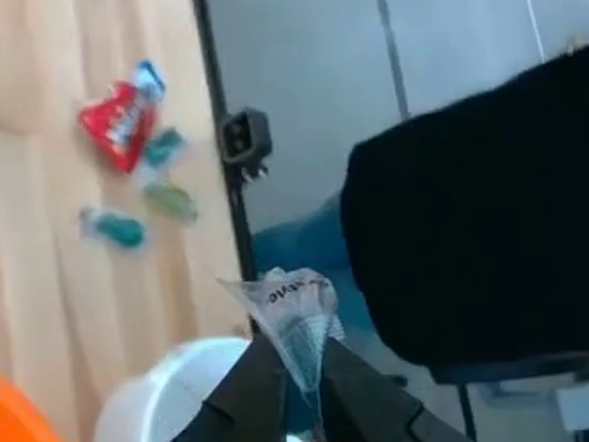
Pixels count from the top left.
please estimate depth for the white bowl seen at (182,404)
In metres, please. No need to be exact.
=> 0.5
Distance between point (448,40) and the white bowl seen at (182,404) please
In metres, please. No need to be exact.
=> 2.8
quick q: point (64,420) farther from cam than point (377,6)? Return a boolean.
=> false
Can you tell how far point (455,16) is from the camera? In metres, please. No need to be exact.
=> 3.1
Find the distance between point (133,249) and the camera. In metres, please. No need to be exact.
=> 0.5
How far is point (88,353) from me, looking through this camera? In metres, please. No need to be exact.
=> 0.4
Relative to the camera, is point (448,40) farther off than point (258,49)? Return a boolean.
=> true
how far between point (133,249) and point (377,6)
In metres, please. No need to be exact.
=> 2.3
